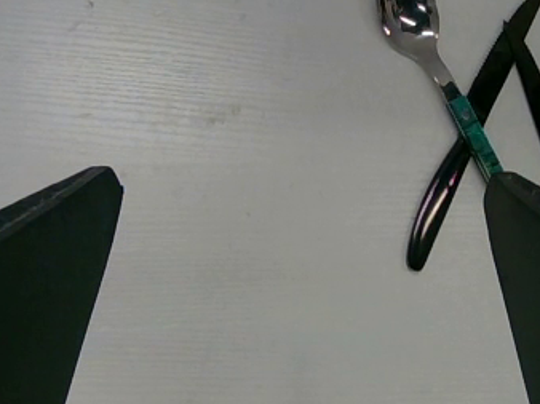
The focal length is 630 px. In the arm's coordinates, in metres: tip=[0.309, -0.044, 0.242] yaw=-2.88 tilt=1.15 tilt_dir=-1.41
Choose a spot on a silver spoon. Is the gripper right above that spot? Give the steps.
Silver spoon: at (406, 5)
Spot straight below the gripper: (229, 235)
Gap right in the picture: about 0.101 m
Gap up in the picture: about 0.142 m
Picture right, in the arm's axes = (cos(yaw), sin(yaw)) = (cos(-2.88), sin(-2.88)) = (-0.966, -0.259)
Picture up, in the arm's axes = (-sin(yaw), cos(yaw)) = (0.259, -0.966)
Move = gap right * picture right + gap up * picture up = 0.101 * (-0.966, -0.259) + 0.142 * (0.259, -0.966) = (-0.061, -0.163) m
Goal = tip + move = (0.309, -0.044) + (-0.061, -0.163) = (0.248, -0.207) m
Length of the move = sqrt((-0.061)^2 + (-0.163)^2) = 0.174 m
Lined up (within 0.02 m)? 0.174 >= 0.02, so no
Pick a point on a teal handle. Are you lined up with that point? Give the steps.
Teal handle: at (460, 109)
Spot straight below the gripper: (229, 235)
Gap right in the picture: about 0.139 m
Gap up in the picture: about 0.080 m
Picture right, in the arm's axes = (cos(yaw), sin(yaw)) = (cos(-2.88), sin(-2.88)) = (-0.966, -0.259)
Picture up, in the arm's axes = (-sin(yaw), cos(yaw)) = (0.259, -0.966)
Move = gap right * picture right + gap up * picture up = 0.139 * (-0.966, -0.259) + 0.080 * (0.259, -0.966) = (-0.114, -0.113) m
Goal = tip + move = (0.309, -0.044) + (-0.114, -0.113) = (0.195, -0.157) m
Length of the move = sqrt((-0.114)^2 + (-0.113)^2) = 0.161 m
Lined up (within 0.02 m)? 0.161 >= 0.02, so no
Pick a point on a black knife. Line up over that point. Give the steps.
Black knife: at (496, 69)
Spot straight below the gripper: (229, 235)
Gap right in the picture: about 0.170 m
Gap up in the picture: about 0.112 m
Picture right, in the arm's axes = (cos(yaw), sin(yaw)) = (cos(-2.88), sin(-2.88)) = (-0.966, -0.259)
Picture up, in the arm's axes = (-sin(yaw), cos(yaw)) = (0.259, -0.966)
Move = gap right * picture right + gap up * picture up = 0.170 * (-0.966, -0.259) + 0.112 * (0.259, -0.966) = (-0.135, -0.152) m
Goal = tip + move = (0.309, -0.044) + (-0.135, -0.152) = (0.174, -0.196) m
Length of the move = sqrt((-0.135)^2 + (-0.152)^2) = 0.203 m
Lined up before moving (within 0.02 m)? 0.203 >= 0.02, so no
